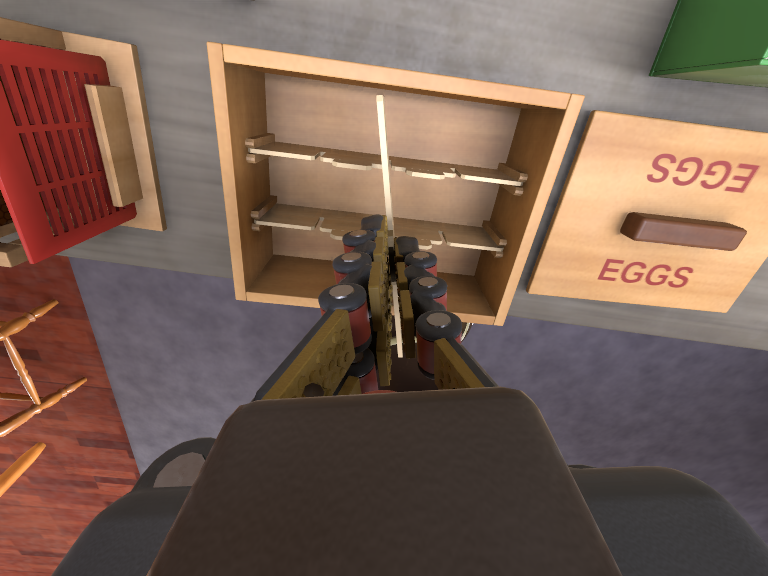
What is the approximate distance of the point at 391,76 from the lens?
0.198 metres

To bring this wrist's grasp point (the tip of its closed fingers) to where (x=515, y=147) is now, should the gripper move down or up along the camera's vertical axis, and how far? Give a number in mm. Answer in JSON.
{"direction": "up", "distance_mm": 107}

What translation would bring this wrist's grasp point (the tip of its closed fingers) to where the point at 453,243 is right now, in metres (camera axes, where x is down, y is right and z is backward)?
(-0.026, 0.053, -0.106)

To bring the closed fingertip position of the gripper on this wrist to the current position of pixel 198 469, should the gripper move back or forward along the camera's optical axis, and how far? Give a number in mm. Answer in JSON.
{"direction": "back", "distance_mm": 115}

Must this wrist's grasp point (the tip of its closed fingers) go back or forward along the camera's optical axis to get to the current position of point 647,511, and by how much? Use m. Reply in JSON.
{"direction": "back", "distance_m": 0.128}

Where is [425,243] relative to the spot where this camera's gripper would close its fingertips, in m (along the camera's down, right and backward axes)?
(-0.025, 0.029, -0.097)

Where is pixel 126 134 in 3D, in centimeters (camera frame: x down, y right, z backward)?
(-12.9, -21.6, -27.8)

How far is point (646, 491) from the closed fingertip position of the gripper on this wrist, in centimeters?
13.4

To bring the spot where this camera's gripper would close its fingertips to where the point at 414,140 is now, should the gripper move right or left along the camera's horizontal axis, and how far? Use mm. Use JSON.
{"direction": "right", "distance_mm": 22}

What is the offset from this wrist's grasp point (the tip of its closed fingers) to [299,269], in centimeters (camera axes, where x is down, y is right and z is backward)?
(-0.7, -8.4, -14.6)

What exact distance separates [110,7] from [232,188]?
0.175 metres

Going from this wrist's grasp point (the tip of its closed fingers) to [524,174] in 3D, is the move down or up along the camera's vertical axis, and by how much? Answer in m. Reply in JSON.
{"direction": "up", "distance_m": 0.075}

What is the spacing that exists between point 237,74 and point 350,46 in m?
0.098

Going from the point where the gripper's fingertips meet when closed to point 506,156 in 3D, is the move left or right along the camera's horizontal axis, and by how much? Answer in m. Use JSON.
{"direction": "right", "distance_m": 0.104}

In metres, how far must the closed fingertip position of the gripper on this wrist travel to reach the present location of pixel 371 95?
0.178

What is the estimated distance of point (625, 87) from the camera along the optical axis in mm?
274

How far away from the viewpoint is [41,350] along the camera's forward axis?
140.1 centimetres

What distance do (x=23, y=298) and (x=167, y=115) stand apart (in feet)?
5.156

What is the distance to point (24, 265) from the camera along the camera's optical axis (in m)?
1.209

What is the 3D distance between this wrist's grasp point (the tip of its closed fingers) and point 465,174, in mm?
126
